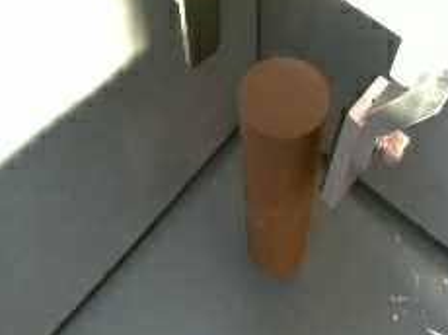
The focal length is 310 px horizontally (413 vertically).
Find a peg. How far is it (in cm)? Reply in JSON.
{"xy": [277, 164], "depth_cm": 13.3}
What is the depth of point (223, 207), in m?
0.229
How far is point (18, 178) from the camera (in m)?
0.171
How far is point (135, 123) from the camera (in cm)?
20.8
